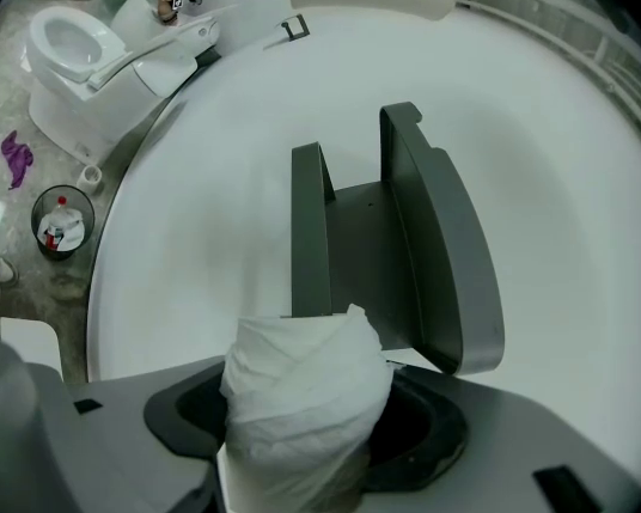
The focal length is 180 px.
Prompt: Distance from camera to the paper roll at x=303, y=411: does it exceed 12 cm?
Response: nope

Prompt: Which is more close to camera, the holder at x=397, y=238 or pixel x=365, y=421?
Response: Going with pixel x=365, y=421.

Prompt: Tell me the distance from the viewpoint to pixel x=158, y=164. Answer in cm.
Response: Roughly 41.8 cm.

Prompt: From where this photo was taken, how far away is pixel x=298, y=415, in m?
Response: I'd say 0.060 m.

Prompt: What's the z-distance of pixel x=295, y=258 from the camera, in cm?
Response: About 11.1 cm from the camera.

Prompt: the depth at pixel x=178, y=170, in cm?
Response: 34.4 cm, roughly.

